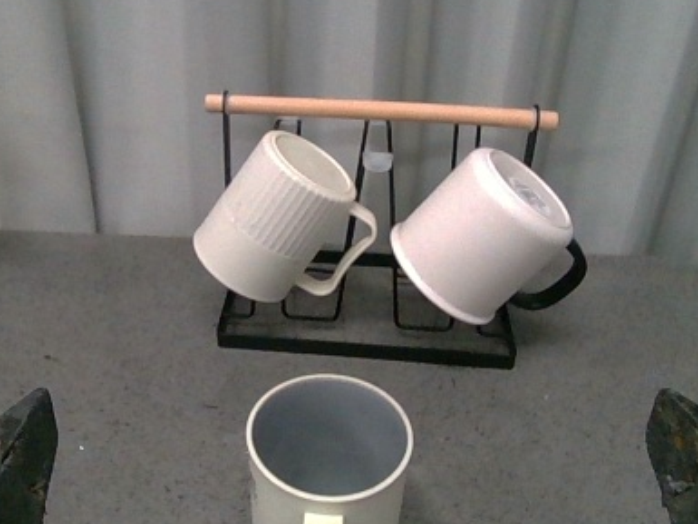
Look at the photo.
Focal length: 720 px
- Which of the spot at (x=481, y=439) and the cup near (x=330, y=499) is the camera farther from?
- The spot at (x=481, y=439) sits farther back.
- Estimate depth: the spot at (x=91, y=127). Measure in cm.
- Close to 64.6 cm.
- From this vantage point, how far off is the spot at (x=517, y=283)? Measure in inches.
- 19.2 in, roughly.
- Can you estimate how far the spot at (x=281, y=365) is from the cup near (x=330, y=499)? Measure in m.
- ~0.224 m
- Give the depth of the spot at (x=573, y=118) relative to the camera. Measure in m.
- It's about 0.674 m away.
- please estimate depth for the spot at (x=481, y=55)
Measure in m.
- Approximately 0.622 m.
